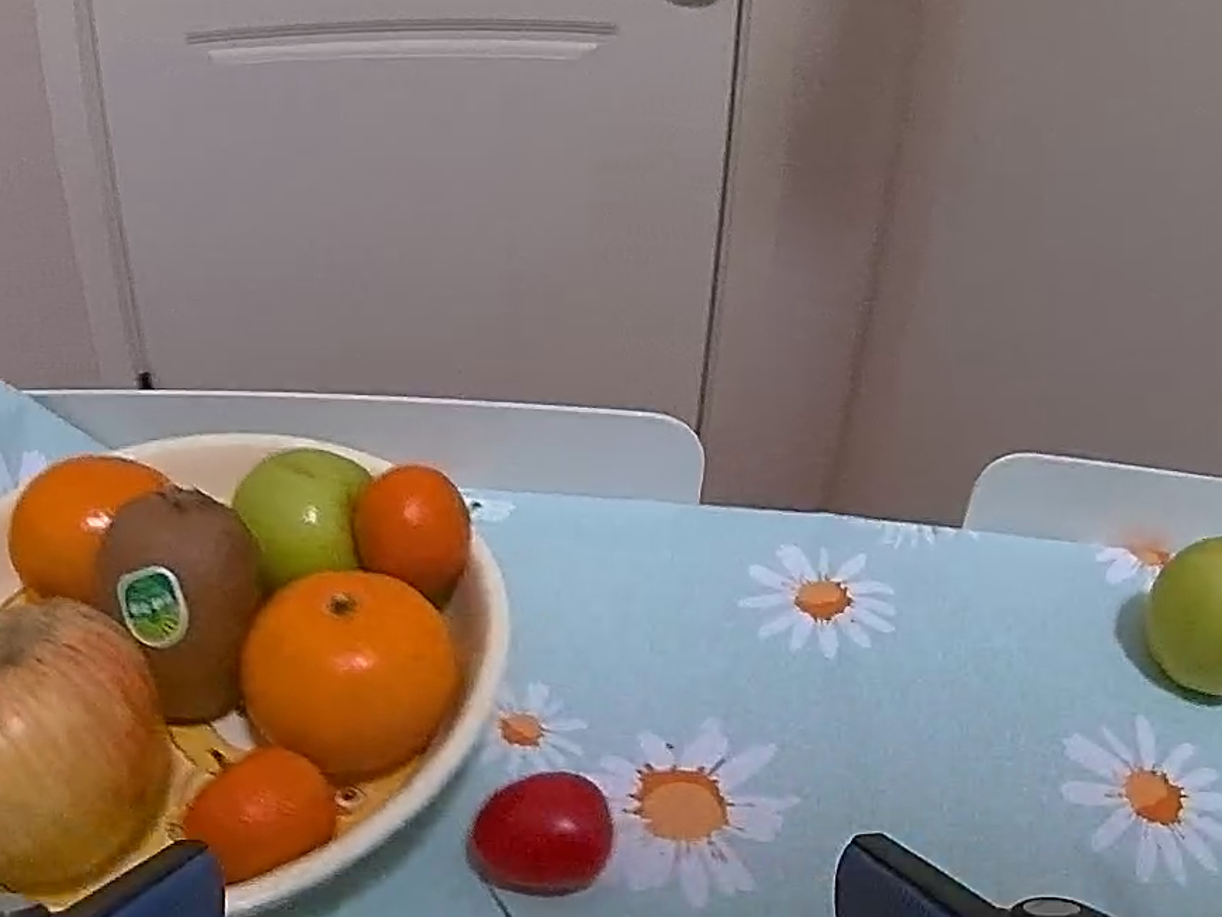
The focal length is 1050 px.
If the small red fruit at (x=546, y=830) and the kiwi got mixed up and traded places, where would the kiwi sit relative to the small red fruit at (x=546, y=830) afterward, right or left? Right
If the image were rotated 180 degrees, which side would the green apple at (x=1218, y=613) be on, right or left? Left
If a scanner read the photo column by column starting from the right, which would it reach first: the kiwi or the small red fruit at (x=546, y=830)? The small red fruit
